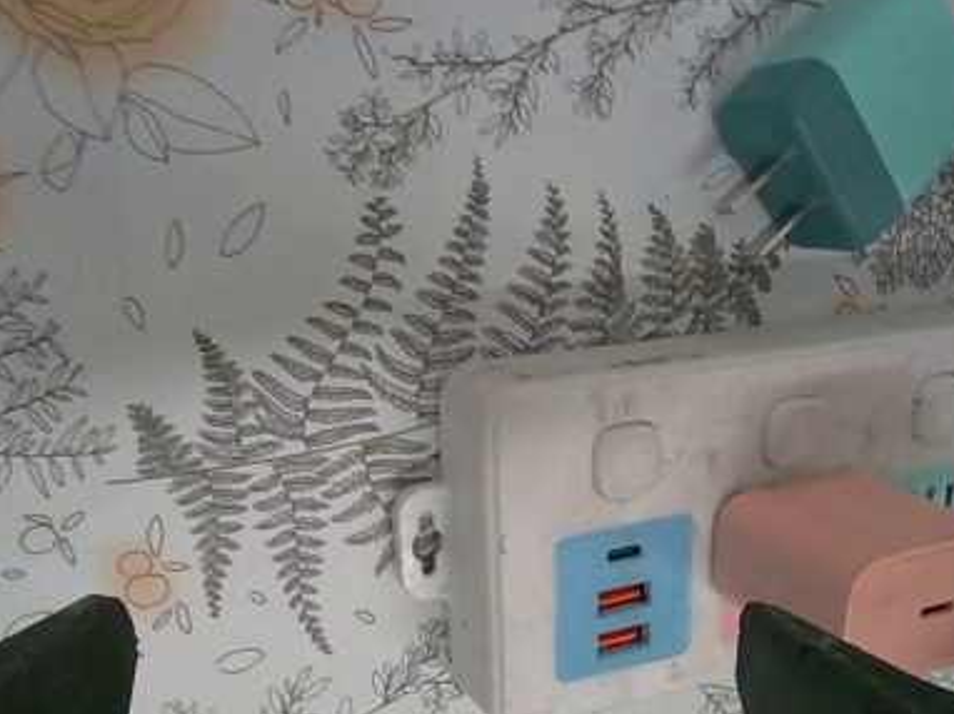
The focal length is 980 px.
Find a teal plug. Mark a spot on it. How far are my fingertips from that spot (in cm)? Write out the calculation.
Where the fingertips would meet: at (430, 620), depth ≈ 14.9 cm
Teal plug: at (867, 96), depth ≈ 20.0 cm
Ahead = object depth - fingertip depth = 20.0 - 14.9 = 5.1 cm
Right of the fingertips ≈ 9.0 cm
Down from the fingertips ≈ -10.1 cm
Total distance = sqrt(ahead^2 + right^2 + down^2) = sqrt(5.1^2 + 9.0^2 + (-10.1)^2) = 14.5 cm
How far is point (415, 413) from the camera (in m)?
0.215
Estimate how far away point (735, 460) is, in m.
0.210
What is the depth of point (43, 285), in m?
0.182
